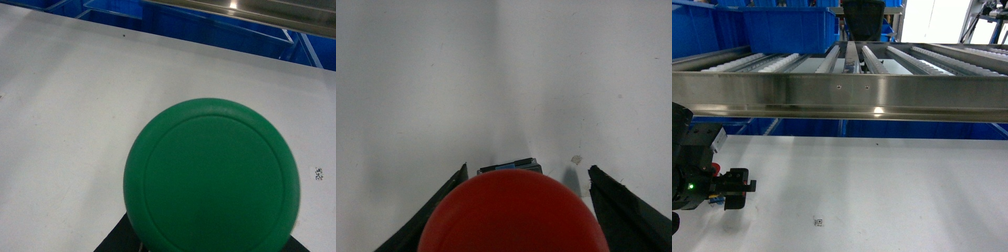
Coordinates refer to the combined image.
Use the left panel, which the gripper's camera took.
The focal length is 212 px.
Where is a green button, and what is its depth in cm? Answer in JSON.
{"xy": [212, 178], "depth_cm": 6.7}
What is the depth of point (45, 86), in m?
0.326
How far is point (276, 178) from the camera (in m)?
0.066
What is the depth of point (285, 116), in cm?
33.7
